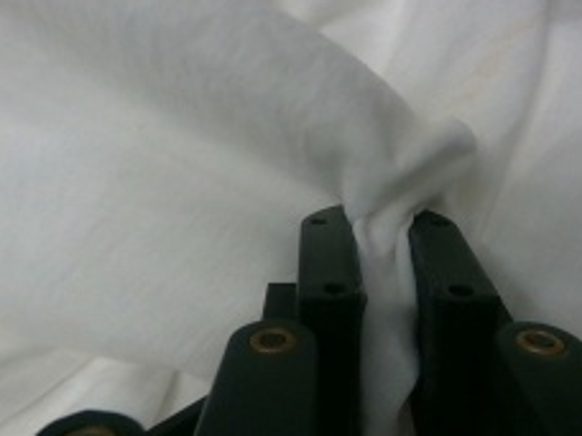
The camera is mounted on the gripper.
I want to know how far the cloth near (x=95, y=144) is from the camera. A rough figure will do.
~140 mm
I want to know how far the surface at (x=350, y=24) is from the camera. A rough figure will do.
~149 mm
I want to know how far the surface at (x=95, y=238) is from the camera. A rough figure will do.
~125 mm
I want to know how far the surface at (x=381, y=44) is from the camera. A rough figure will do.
~142 mm
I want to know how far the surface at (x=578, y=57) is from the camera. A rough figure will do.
~128 mm
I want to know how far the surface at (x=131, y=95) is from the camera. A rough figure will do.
~142 mm
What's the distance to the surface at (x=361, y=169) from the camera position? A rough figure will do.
~112 mm
